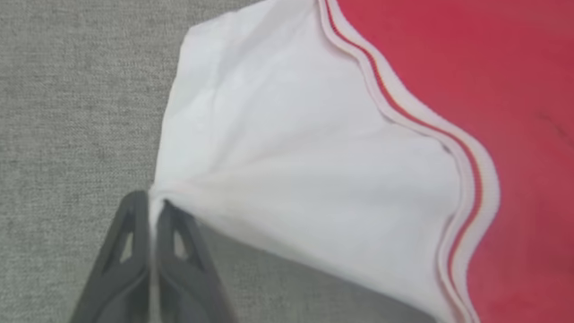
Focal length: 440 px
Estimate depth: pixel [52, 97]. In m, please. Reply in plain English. Maybe 0.154 m.
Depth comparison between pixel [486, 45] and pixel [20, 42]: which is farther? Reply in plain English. The more distant is pixel [486, 45].
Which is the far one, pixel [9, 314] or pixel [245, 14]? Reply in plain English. Pixel [245, 14], by depth.
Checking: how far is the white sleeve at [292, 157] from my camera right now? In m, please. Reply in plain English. Somewhere near 0.152 m.
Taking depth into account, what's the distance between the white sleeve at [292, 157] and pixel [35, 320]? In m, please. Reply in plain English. Around 0.100 m.
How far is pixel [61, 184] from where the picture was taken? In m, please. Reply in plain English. It's 0.143 m away.
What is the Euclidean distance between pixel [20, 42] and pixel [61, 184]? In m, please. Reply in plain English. 0.065 m
